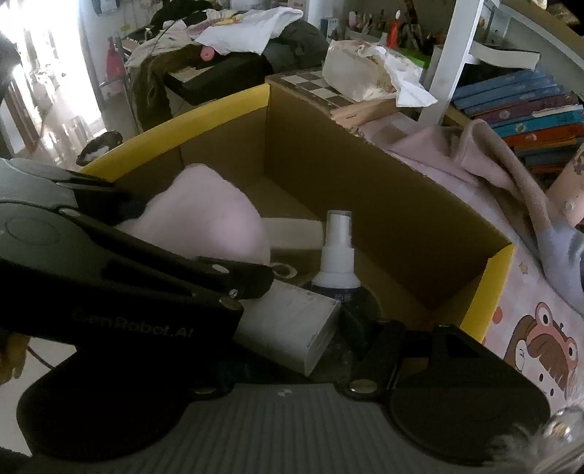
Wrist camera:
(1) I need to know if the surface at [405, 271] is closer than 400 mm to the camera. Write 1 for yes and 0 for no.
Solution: 1
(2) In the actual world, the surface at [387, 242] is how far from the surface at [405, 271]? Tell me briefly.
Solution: Somewhere around 31 mm.
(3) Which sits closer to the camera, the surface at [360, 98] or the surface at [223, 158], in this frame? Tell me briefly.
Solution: The surface at [223, 158].
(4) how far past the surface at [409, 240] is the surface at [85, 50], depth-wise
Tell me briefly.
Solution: It's 1186 mm deeper.
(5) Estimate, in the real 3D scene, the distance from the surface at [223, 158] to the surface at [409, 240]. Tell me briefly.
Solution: Close to 180 mm.
